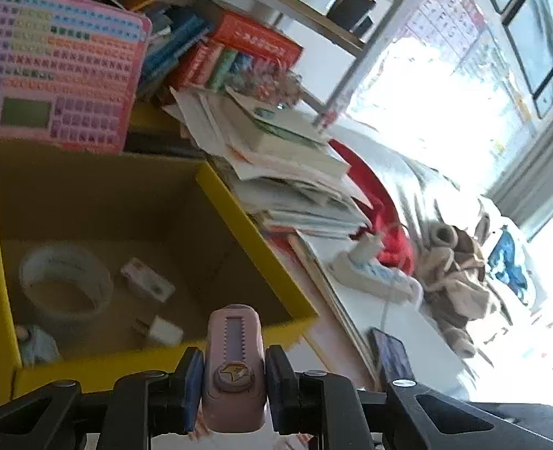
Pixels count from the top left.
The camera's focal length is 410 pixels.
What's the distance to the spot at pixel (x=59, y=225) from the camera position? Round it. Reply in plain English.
From where the picture was taken, the spot at pixel (x=59, y=225) is about 37 cm away.
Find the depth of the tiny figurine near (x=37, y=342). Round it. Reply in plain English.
The range from the camera to the tiny figurine near (x=37, y=342) is 25 cm.
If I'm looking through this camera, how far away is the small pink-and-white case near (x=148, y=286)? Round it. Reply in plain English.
The small pink-and-white case near (x=148, y=286) is at a depth of 39 cm.
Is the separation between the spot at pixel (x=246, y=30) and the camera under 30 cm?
no
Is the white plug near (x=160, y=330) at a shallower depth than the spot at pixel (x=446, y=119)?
yes
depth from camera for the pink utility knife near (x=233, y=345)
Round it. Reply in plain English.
From the viewpoint of this photo, the pink utility knife near (x=233, y=345) is 13 cm away.
